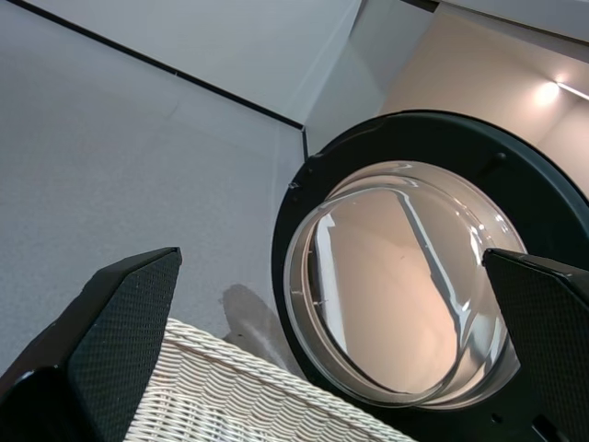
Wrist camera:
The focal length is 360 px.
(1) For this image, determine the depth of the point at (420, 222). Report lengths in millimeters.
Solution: 384 millimeters
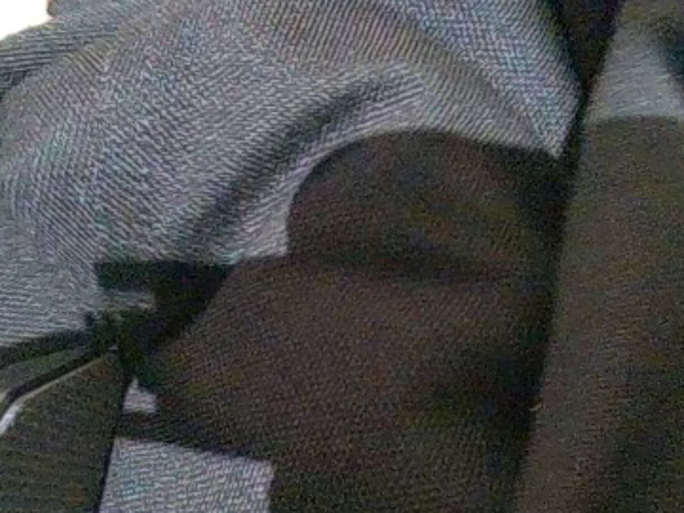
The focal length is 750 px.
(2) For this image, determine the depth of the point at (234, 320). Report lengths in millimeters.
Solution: 96 millimeters
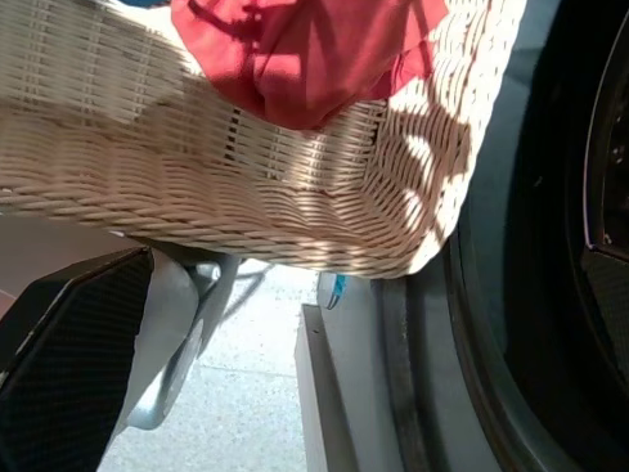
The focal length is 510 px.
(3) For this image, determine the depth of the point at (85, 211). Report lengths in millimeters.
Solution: 203 millimeters
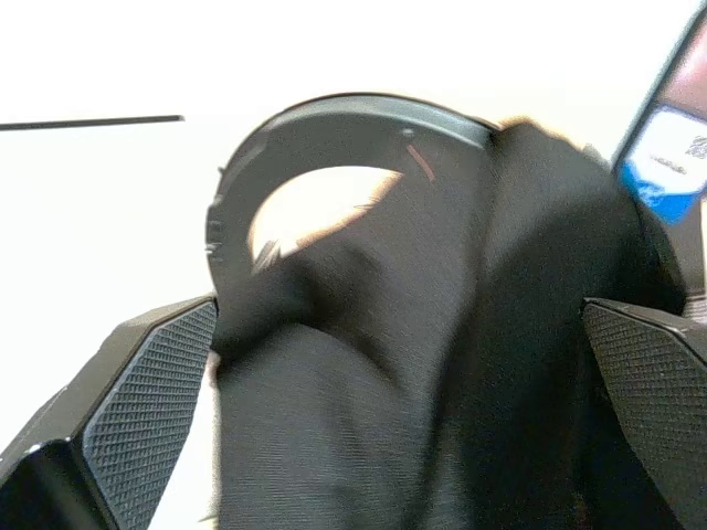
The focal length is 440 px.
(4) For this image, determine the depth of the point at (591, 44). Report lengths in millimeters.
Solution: 353 millimeters
